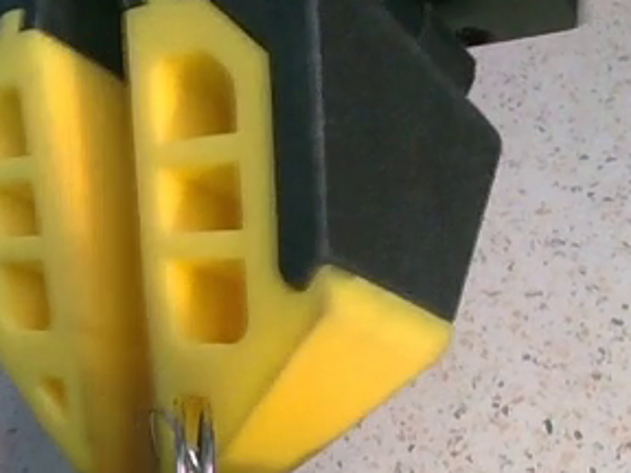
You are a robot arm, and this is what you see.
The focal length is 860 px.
In this picture, how far from the camera is the spot at (204, 467)? Report lengths in centimeters. A rough figure will do. Say it as you would aloud. Answer: Nine centimetres.
Distance from the spot at (101, 379) to the spot at (391, 287)? Report lengths in centimeters. A rough figure will do. Say it as you would aloud. Answer: Four centimetres.
Is the spot at (244, 167) more in the foreground than the spot at (520, 217)? Answer: Yes.
How far is the spot at (345, 198) from where the picture was taken? Report lengths in centimeters. A rough figure will do. Say it as you would aloud. Answer: Nine centimetres.
